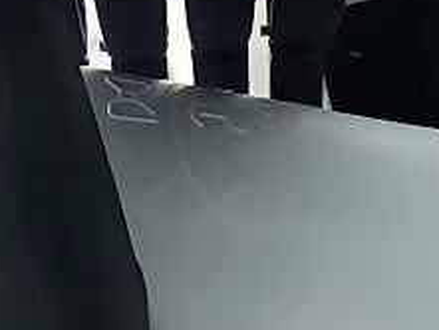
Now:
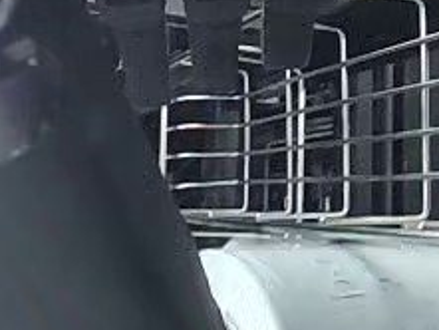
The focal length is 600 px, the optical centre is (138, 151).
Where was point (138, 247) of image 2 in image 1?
on the gripper
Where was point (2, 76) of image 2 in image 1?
moved
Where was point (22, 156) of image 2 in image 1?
moved
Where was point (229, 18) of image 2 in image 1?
on the gripper
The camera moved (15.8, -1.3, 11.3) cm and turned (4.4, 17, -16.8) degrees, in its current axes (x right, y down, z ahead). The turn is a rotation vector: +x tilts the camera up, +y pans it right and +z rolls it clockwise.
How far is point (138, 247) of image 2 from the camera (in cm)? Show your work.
In image 1: it moves with the camera, so can't triangulate
Estimated depth ≈ 7.7 cm
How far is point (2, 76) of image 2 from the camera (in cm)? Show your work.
In image 1: it moved, so can't triangulate
Estimated depth ≈ 6.0 cm
